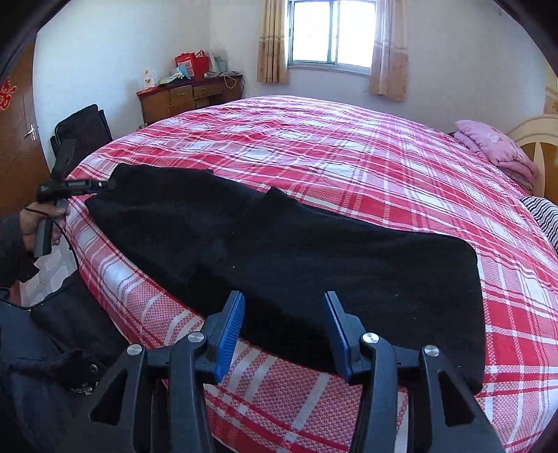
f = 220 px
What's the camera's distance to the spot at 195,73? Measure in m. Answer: 1.798m
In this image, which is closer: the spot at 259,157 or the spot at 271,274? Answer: the spot at 271,274
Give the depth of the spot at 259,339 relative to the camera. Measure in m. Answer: 0.140m
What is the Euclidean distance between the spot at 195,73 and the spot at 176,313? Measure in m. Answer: 2.737m
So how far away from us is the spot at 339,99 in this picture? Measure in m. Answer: 1.862m
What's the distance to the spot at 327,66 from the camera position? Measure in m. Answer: 1.694m
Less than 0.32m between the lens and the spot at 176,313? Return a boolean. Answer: true
